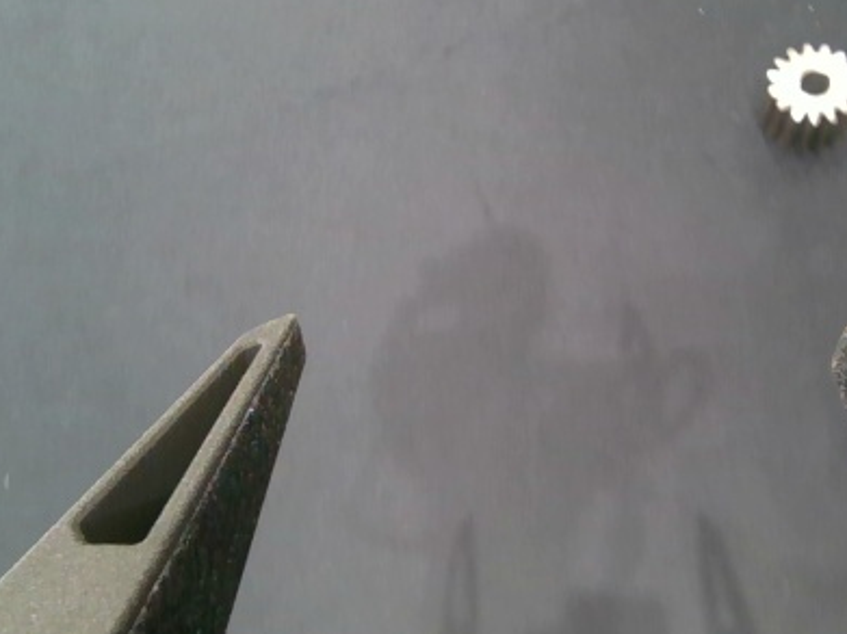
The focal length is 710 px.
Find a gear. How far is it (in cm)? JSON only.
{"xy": [817, 85], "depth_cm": 32.8}
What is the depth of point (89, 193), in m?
0.374
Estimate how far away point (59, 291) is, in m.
0.360
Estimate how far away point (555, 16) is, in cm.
37.5
